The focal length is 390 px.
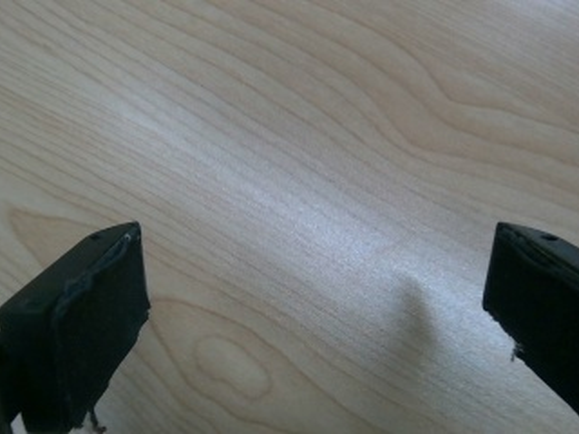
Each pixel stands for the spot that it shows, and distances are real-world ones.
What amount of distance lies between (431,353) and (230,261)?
6.7 cm

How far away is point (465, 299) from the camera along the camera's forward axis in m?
0.123

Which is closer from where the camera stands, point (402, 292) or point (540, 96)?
point (402, 292)

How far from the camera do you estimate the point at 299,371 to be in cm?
11.6

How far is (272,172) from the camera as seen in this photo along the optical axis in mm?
136

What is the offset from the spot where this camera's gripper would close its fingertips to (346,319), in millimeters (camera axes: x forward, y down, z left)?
(8, 25, -11)

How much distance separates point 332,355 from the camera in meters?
0.117

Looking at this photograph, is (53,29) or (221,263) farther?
(53,29)

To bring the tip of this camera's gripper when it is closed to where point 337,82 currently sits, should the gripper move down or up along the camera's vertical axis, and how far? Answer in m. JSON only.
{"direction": "up", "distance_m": 0.057}

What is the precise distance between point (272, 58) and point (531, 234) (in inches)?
4.35

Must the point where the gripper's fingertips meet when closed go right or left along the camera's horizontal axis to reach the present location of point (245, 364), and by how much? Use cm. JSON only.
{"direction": "left", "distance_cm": 1.9}

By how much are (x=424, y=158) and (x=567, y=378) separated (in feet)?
0.275

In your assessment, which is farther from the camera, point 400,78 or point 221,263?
point 400,78

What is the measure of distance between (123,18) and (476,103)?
0.466ft

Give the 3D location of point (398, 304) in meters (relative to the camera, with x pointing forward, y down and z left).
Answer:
(0.122, 0.027, -0.034)

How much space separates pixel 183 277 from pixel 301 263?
0.038m

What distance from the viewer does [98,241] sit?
0.080m

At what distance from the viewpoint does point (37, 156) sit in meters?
0.136

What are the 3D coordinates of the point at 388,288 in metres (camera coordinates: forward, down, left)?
(0.124, 0.022, -0.031)

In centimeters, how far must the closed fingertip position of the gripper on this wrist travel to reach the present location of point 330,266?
1.8

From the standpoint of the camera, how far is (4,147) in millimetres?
137

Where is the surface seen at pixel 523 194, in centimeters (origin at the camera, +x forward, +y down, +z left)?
(13.5, -0.8, -8.0)

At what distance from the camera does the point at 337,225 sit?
13.0 cm

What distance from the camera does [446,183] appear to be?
0.136 metres

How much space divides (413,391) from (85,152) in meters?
0.133
